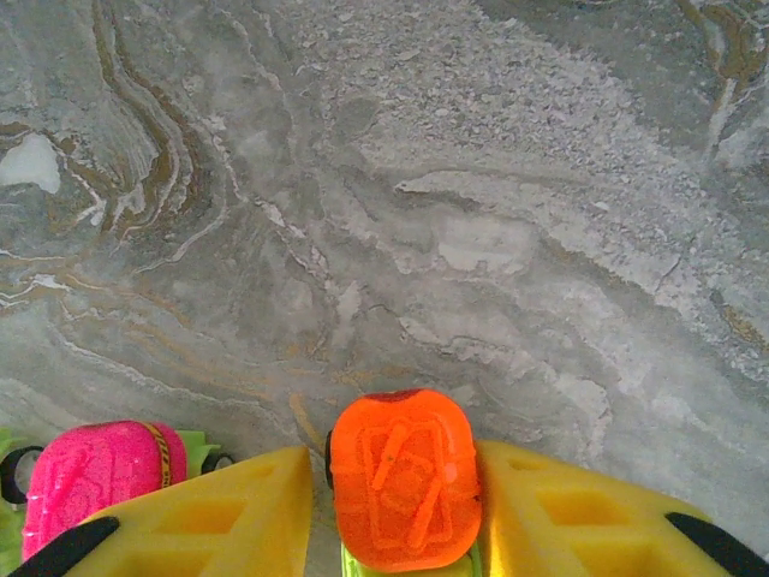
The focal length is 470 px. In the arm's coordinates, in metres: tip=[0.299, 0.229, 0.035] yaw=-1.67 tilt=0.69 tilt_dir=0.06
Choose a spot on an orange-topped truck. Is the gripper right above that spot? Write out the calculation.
Orange-topped truck: pixel (406, 493)
Going straight down, the gripper lands at: (391, 466)
Offset right in the picture ≈ 0.005 m
Offset up in the picture ≈ -0.002 m
Picture right, in the arm's axes = (cos(yaw), sin(yaw)) = (cos(-1.67), sin(-1.67)) = (-0.099, -0.995)
Picture up, in the arm's axes = (-sin(yaw), cos(yaw)) = (0.995, -0.099)
Move = offset right × picture right + offset up × picture up = 0.005 × (-0.099, -0.995) + (-0.002) × (0.995, -0.099) = (-0.002, -0.005) m
New position = tip + move = (0.299, 0.229) + (-0.002, -0.005) = (0.297, 0.224) m
Length of the move = √((-0.002)² + (-0.005)²) = 0.005 m
Lined up (within 0.02 m)? 0.005 < 0.02, so yes
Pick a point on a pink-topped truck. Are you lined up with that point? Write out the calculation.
Pink-topped truck: pixel (102, 481)
Going straight down, the gripper lands at: (391, 466)
Offset right in the picture ≈ -0.050 m
Offset up in the picture ≈ -0.001 m
Picture right, in the arm's axes = (cos(yaw), sin(yaw)) = (cos(-1.67), sin(-1.67)) = (-0.099, -0.995)
Picture up, in the arm's axes = (-sin(yaw), cos(yaw)) = (0.995, -0.099)
Move = offset right × picture right + offset up × picture up = -0.050 × (-0.099, -0.995) + (-0.001) × (0.995, -0.099) = (0.004, 0.050) m
New position = tip + move = (0.299, 0.229) + (0.004, 0.050) = (0.303, 0.279) m
Length of the move = √(0.004² + 0.050²) = 0.050 m
Lined up (within 0.02 m)? 0.050 ≥ 0.02, so no
